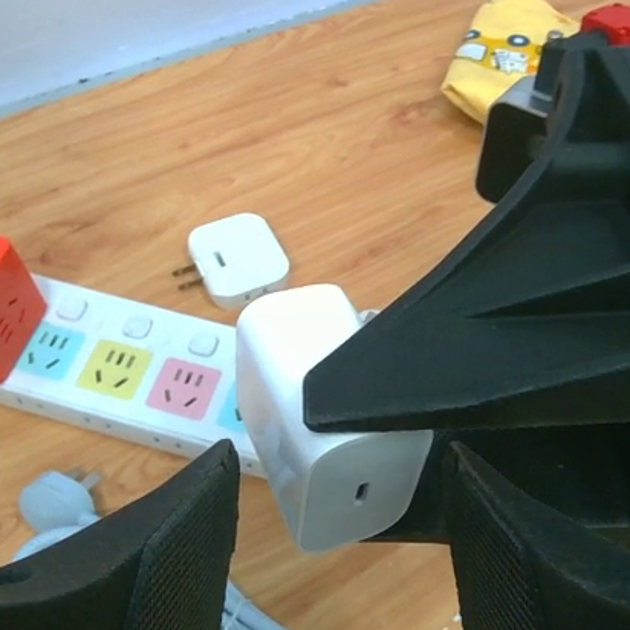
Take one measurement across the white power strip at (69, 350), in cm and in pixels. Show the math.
Actual span ≈ 8.1 cm
Edge pixels: (51, 418), (86, 290)
Span in pixels = sqrt((86 - 51)^2 + (418 - 290)^2) = 133 px
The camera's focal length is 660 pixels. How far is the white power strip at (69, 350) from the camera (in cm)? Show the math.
Depth = focal length * actual span / span in pixels = 660 * 8.1 / 133 = 40.2 cm
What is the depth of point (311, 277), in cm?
45.8
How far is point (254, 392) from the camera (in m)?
0.137
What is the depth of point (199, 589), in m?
0.109
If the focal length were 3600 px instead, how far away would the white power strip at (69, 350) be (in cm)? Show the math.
Depth = focal length * actual span / span in pixels = 3600 * 8.1 / 133 = 219.2 cm
